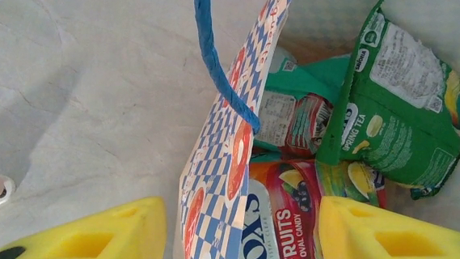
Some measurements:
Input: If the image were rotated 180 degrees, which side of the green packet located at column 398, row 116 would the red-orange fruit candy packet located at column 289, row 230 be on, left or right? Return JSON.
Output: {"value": "right"}
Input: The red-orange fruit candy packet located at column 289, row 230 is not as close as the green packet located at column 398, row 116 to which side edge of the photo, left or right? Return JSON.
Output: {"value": "right"}
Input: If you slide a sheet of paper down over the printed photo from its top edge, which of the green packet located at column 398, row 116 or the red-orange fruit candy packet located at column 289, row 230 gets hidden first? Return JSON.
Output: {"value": "the green packet"}
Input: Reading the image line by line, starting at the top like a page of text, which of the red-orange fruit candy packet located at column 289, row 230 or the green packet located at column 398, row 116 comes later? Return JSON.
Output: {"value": "the red-orange fruit candy packet"}
